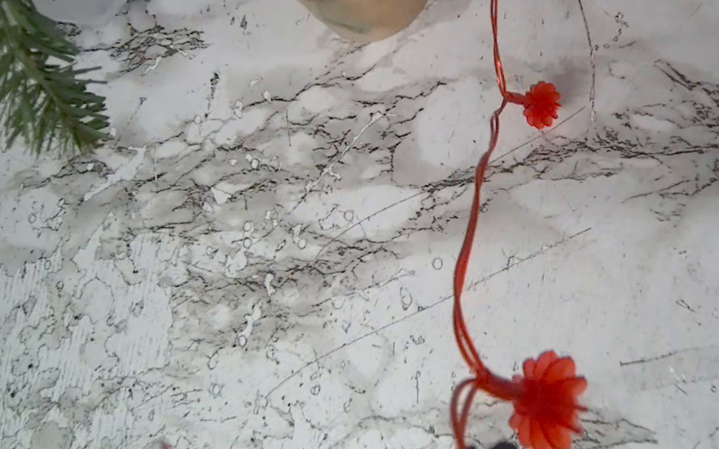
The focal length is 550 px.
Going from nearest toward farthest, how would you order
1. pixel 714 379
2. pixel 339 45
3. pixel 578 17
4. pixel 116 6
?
pixel 714 379 < pixel 578 17 < pixel 339 45 < pixel 116 6

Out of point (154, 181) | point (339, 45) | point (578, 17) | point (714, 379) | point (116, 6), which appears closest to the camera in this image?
point (714, 379)

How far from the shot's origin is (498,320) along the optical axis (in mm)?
252

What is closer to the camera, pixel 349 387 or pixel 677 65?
pixel 677 65

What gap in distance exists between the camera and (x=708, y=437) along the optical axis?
20.8cm

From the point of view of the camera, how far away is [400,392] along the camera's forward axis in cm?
27.1

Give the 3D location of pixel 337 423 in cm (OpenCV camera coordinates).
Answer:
(-0.7, 8.9, 28.3)

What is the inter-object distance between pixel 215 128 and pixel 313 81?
6.4 cm

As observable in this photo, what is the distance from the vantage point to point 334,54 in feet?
1.006

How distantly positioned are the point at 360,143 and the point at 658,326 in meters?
0.169

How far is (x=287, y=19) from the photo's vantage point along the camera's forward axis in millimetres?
323

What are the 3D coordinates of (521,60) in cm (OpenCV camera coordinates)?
(8.1, -7.7, 25.8)

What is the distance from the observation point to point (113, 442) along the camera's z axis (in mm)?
340

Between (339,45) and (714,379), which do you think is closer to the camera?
(714,379)

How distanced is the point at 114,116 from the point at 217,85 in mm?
72

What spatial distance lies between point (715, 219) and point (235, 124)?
256mm

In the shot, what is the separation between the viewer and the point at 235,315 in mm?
315

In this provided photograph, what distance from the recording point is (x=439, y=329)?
26.5 cm

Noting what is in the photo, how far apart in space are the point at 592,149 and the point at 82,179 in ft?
0.983

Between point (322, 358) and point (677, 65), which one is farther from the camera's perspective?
point (322, 358)

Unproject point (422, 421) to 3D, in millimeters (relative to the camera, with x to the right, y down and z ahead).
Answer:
(32, 85, 264)

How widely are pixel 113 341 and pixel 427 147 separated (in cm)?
20.3

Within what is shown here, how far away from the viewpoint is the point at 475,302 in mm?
258
